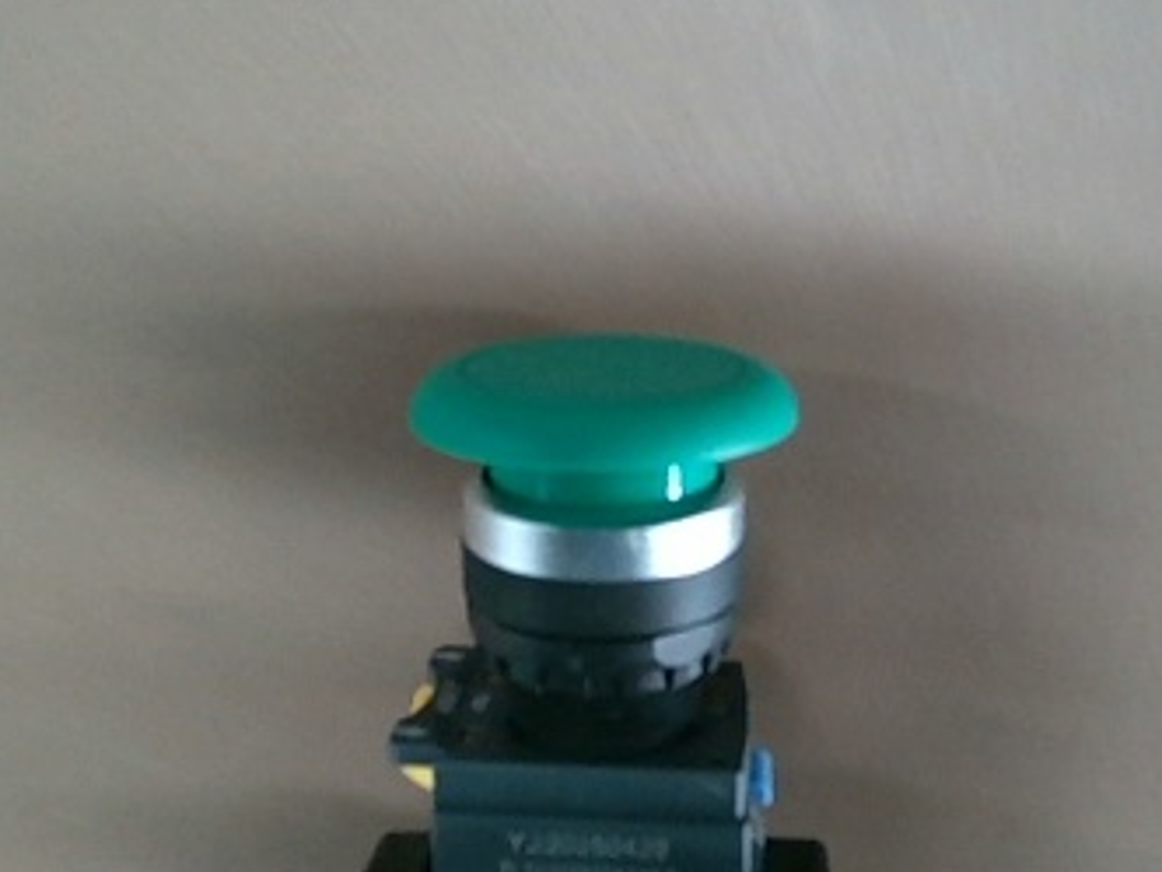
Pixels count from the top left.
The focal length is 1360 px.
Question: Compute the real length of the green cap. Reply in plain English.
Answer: Somewhere around 3.7 cm.

